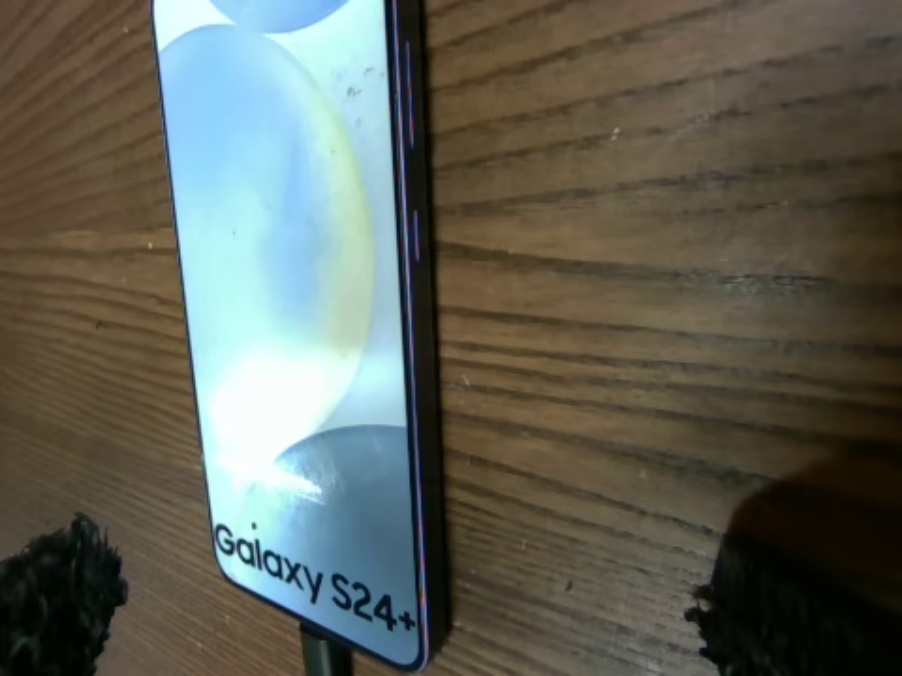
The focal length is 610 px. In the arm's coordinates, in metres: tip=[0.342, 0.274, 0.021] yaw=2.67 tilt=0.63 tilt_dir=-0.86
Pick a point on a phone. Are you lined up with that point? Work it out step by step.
Phone: at (290, 74)
Spot straight below the gripper: (506, 487)
Gap right in the image ≈ -0.047 m
Gap up in the image ≈ 0.081 m
Image right, in the arm's axes = (cos(yaw), sin(yaw)) = (cos(2.67), sin(2.67)) = (-0.891, 0.454)
Image up, in the arm's axes = (-sin(yaw), cos(yaw)) = (-0.454, -0.891)
Move = gap right · image right + gap up · image up = -0.047 · (-0.891, 0.454) + 0.081 · (-0.454, -0.891) = (0.005, -0.094) m
Goal = tip + move = (0.342, 0.274) + (0.005, -0.094) = (0.347, 0.180) m
Length of the move = √(0.005² + (-0.094)²) = 0.094 m
Lined up (within 0.02 m)? 0.094 ≥ 0.02, so no
